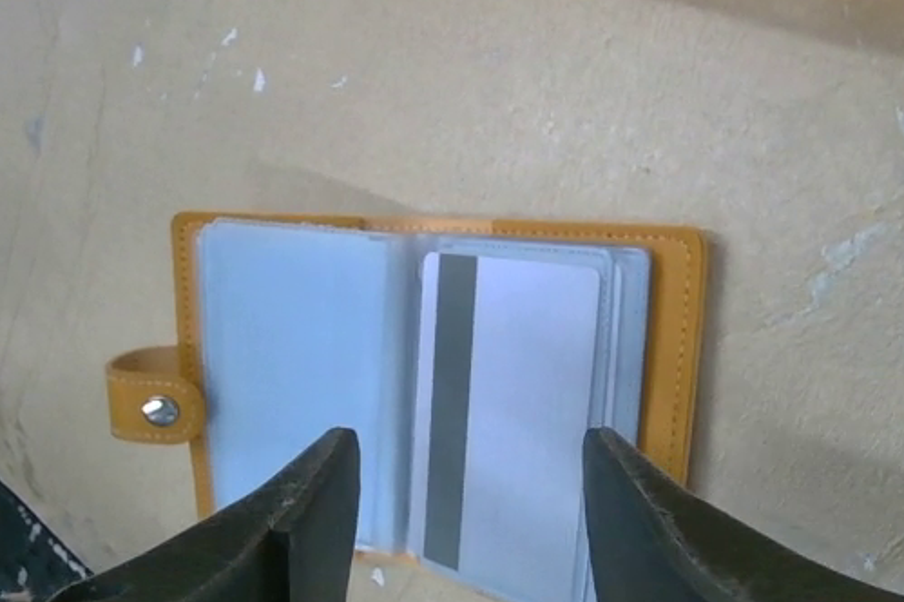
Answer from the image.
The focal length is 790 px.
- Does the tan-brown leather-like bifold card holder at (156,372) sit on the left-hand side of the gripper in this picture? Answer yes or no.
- Yes.
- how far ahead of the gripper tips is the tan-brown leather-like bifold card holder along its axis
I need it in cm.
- 6.3 centimeters.
